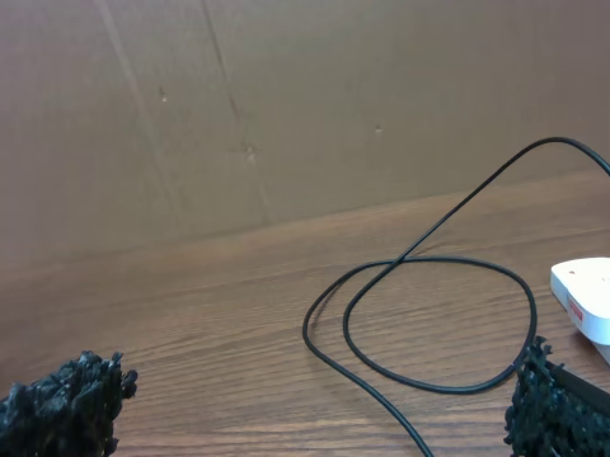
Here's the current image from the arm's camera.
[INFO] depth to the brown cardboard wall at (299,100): 0.58 m
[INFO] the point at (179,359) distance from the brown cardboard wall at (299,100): 0.37 m
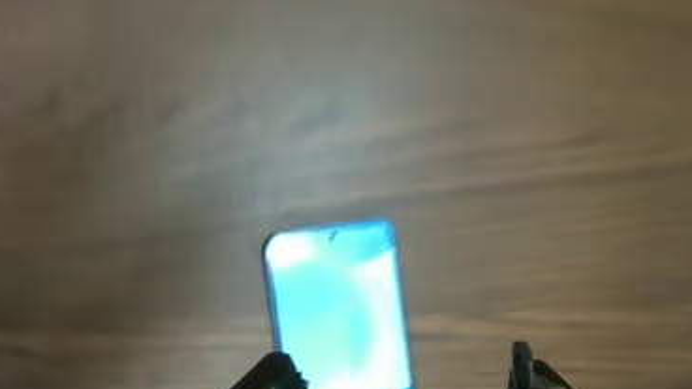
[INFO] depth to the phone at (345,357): 0.36 m
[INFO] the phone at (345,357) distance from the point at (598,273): 0.19 m
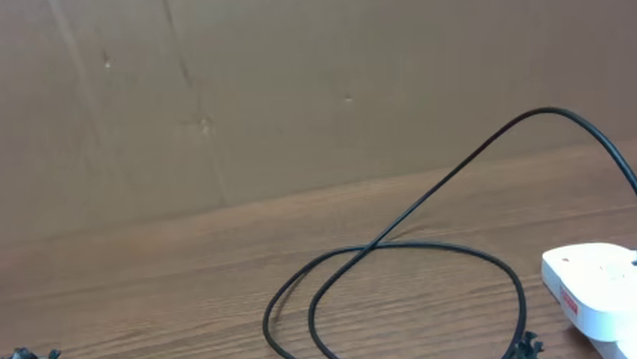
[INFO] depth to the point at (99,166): 0.64 m
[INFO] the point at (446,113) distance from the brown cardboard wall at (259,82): 0.24 m
